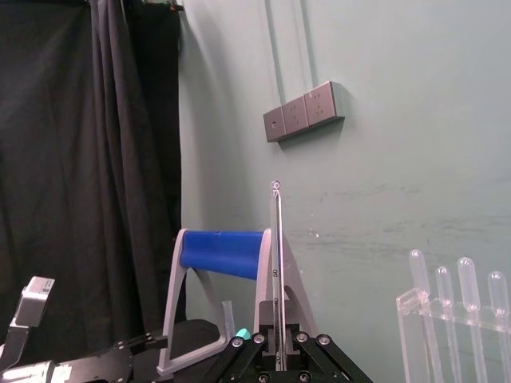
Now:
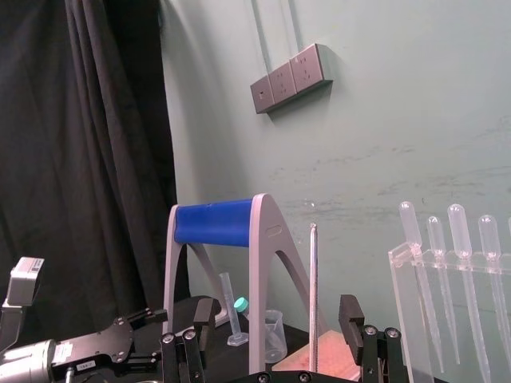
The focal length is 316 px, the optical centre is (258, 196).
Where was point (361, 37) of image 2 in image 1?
[374, 79]
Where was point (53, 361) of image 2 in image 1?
[51, 382]
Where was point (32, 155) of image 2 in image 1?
[44, 165]
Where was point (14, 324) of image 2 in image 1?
[19, 343]
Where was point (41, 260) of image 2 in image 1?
[52, 280]
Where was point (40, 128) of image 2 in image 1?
[54, 139]
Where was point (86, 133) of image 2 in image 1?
[99, 148]
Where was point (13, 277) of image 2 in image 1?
[24, 297]
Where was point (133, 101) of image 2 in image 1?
[148, 121]
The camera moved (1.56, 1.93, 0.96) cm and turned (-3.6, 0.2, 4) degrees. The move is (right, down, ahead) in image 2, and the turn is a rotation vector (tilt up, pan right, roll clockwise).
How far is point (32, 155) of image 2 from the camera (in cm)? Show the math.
In image 1: (44, 165)
Lens distortion: small
Corrected for the turn = (44, 165) rotated by (3.6, -0.2, -4) degrees = (39, 160)
Shift in x = 39 − 32 = 7 px, too small to triangulate
Depth ≈ 109.9 cm
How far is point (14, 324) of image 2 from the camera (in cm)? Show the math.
In image 1: (19, 343)
Lens distortion: small
Corrected for the turn = (19, 343) rotated by (3.6, -0.2, -4) degrees = (34, 336)
Shift in x = 34 − 14 = 20 px
Pixels from centre = 34 − 258 = -224 px
Depth = (focal length × move right − pixels from centre × move ahead) / shift = (316 × 1.56 − (-224) × 0.96) / 20 = (492.96 − (-215.04)) / 20 = 708 / 20 = 35.4 cm
